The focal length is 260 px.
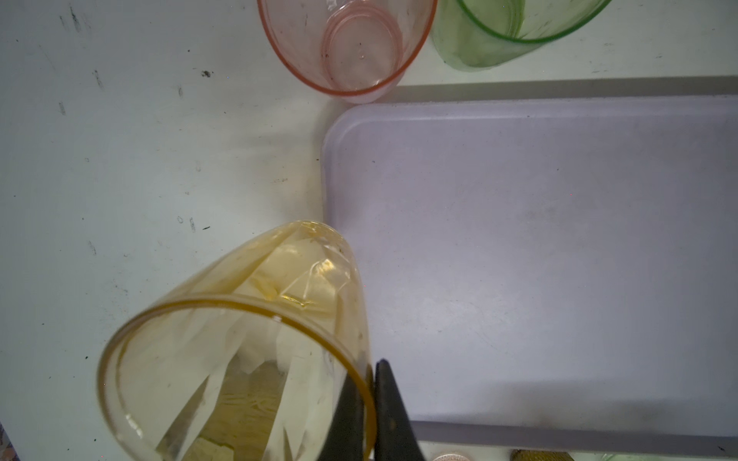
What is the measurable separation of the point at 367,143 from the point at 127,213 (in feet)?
0.683

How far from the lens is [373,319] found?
220 millimetres

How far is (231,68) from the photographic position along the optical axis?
0.185 meters

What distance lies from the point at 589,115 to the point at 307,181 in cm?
20.0

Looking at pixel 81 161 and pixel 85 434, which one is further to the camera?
pixel 85 434

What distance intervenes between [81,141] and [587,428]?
0.484 metres

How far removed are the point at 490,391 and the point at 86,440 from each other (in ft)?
1.410

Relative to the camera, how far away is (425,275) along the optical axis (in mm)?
208

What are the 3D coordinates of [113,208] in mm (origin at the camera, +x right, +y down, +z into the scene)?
(-212, -12, 216)

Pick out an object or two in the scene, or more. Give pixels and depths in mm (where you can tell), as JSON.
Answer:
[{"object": "amber glass", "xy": [240, 339]}, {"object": "tray", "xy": [519, 239], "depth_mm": 196}, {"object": "worktop", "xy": [120, 159], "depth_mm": 206}, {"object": "pink glass", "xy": [351, 44]}]

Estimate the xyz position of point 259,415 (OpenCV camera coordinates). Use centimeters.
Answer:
(-4.8, 7.9, 11.5)

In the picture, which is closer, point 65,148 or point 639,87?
point 639,87

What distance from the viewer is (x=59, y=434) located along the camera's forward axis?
11.26 inches

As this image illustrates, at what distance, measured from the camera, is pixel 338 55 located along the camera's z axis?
0.175 metres

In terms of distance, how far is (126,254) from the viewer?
22.6cm

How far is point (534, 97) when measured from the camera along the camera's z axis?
0.175 m

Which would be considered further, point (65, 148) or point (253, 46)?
point (65, 148)

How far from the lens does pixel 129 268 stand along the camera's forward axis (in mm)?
229
